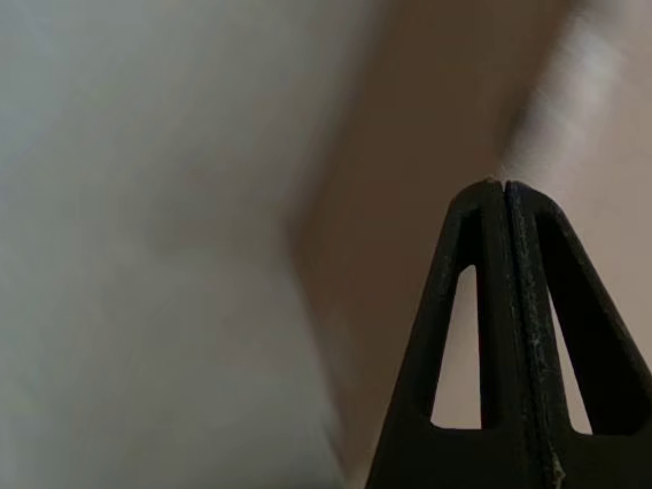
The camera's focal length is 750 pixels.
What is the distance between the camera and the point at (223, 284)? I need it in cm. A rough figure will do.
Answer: 43 cm
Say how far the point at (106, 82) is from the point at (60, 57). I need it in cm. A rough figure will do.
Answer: 2 cm
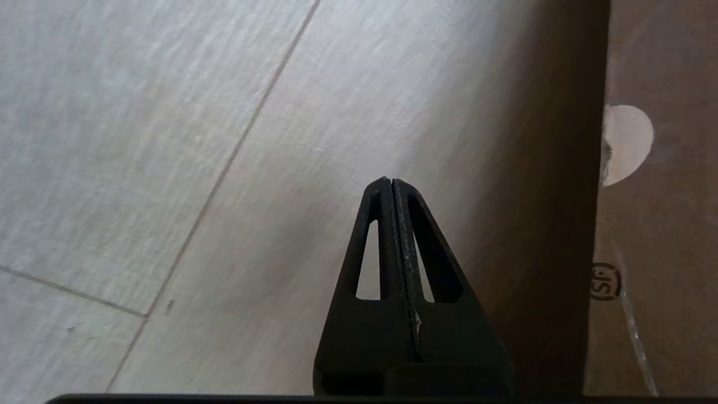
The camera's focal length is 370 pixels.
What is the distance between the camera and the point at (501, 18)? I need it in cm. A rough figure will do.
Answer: 19 cm
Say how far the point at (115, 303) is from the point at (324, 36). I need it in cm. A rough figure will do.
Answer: 17 cm
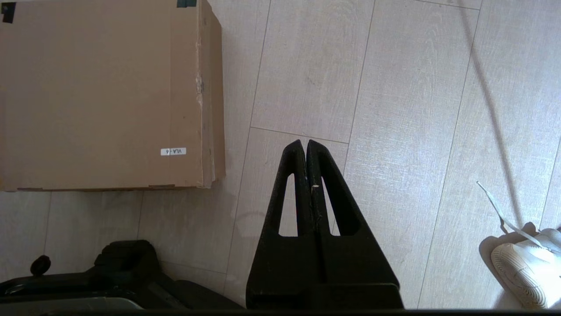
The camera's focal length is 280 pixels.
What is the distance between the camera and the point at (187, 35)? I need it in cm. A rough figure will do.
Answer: 43 cm
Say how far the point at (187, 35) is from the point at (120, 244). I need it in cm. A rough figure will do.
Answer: 43 cm
